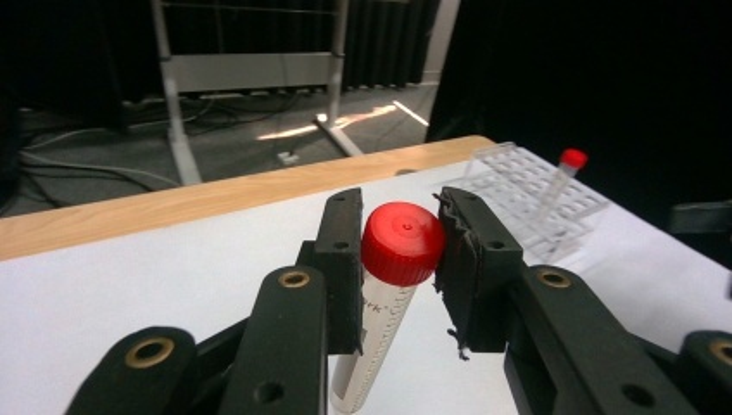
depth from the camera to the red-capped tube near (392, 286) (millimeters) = 96
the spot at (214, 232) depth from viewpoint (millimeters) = 403
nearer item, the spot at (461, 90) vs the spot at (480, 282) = spot at (480, 282)
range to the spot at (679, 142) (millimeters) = 915
